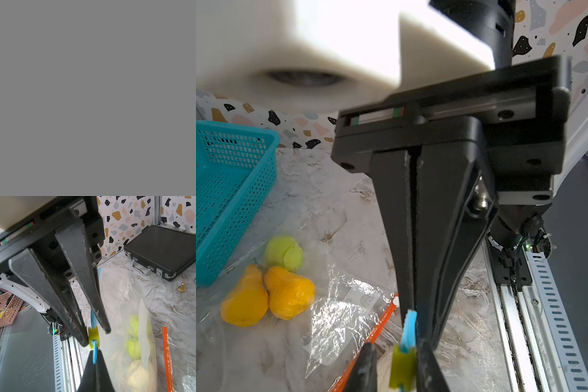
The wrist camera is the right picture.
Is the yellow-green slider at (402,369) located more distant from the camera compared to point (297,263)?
No
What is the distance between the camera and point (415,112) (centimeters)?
10.6 cm
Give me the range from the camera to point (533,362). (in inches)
15.6 in
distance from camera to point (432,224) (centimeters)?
9.6 cm
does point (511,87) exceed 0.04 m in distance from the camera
Yes
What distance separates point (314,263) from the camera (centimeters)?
49.6 cm
